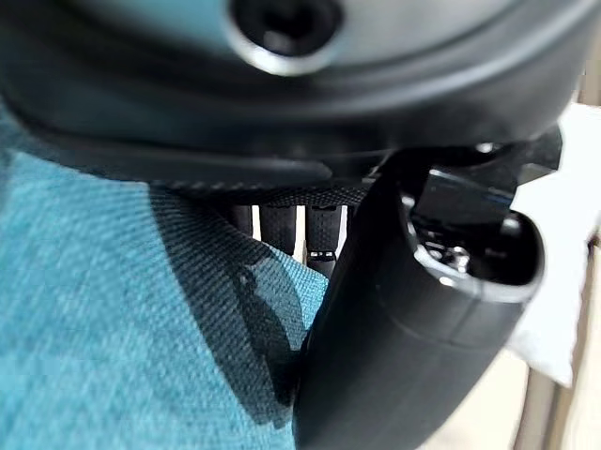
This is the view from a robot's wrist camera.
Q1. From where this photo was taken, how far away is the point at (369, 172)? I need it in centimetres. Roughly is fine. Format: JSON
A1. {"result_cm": 7}

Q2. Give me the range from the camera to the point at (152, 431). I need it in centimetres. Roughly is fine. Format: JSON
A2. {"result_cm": 6}

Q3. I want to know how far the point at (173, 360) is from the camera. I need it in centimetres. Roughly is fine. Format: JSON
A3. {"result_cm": 7}

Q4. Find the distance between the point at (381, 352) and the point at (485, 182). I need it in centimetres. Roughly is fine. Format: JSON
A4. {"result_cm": 5}

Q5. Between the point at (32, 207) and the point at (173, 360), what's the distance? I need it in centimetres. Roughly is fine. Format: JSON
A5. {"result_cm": 5}

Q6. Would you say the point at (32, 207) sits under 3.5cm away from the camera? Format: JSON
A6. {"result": false}

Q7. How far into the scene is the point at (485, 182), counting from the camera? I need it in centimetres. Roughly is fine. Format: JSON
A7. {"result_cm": 6}

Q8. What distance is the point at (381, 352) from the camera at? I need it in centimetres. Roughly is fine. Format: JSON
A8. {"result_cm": 7}

